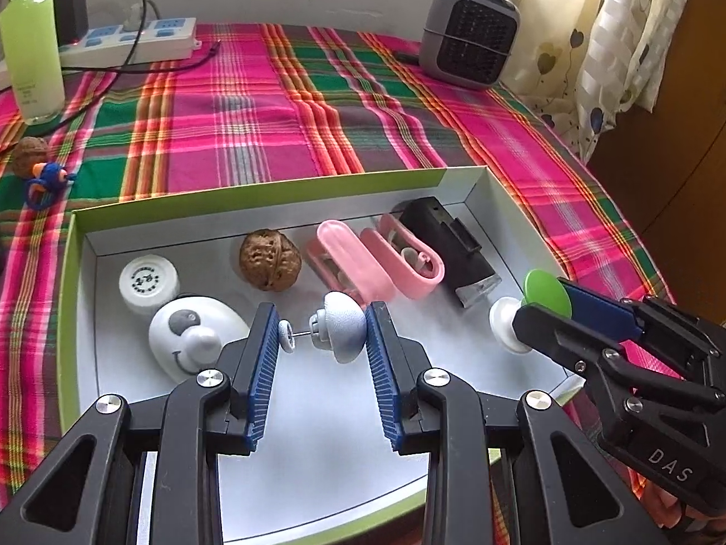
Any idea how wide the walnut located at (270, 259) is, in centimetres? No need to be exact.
Somewhere near 3 cm.
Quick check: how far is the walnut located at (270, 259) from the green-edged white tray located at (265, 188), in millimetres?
Around 35 mm, point to point.
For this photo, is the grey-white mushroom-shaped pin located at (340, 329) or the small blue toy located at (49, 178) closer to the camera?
That's the grey-white mushroom-shaped pin.
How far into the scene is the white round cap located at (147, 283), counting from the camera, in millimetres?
Somewhere near 129 mm.
